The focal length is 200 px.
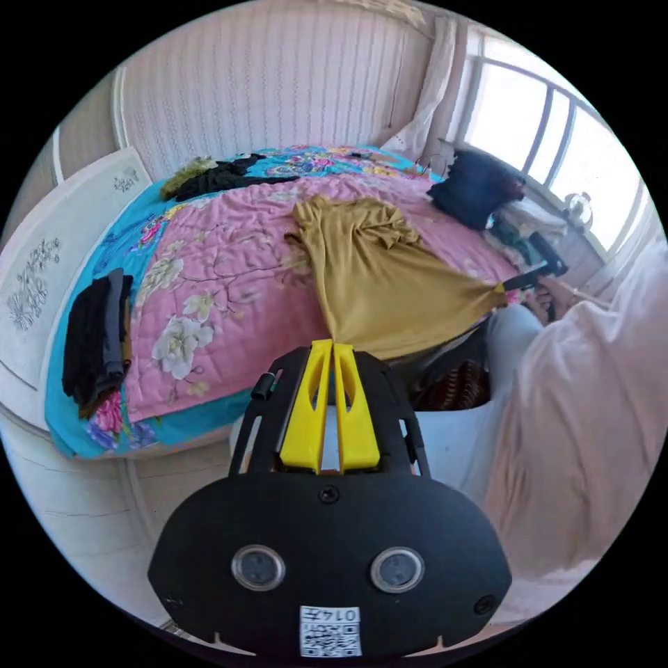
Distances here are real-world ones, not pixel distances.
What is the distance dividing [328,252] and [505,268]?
731 millimetres

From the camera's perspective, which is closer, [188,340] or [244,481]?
[244,481]

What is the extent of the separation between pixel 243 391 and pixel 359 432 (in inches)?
13.15

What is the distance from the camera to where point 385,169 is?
3.513 feet

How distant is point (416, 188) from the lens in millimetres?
891

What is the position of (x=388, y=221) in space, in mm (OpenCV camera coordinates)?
(178, -416, 605)

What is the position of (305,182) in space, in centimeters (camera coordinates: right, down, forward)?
(-15.0, -72.6, 72.8)

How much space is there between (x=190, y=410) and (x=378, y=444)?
401 millimetres

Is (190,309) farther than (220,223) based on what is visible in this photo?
No

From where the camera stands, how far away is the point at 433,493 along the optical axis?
0.04m

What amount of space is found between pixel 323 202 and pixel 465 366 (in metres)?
0.73

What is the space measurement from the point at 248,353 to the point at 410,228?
640mm

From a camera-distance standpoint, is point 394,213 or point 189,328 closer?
point 189,328

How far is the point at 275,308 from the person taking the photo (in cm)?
39.3

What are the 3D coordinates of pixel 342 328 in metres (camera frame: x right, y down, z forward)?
(0.008, -0.022, 0.386)

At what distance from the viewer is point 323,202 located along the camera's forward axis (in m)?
0.62

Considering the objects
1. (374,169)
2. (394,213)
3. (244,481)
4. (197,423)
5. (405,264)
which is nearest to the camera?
(244,481)

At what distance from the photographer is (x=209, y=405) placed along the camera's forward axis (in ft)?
1.05

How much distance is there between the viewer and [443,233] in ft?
2.07

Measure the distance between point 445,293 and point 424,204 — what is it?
2.052 feet

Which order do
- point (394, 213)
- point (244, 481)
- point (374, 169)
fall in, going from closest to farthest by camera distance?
point (244, 481), point (394, 213), point (374, 169)

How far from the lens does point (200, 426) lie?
326 millimetres

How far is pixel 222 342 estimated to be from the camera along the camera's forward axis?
1.120ft
